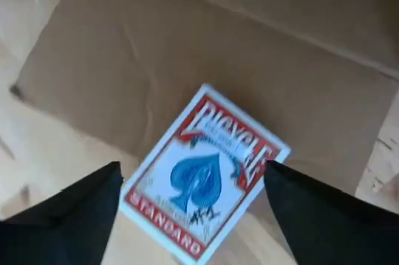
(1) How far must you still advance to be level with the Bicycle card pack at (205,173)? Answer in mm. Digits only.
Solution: 38
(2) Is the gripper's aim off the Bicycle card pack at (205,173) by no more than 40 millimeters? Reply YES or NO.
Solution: YES
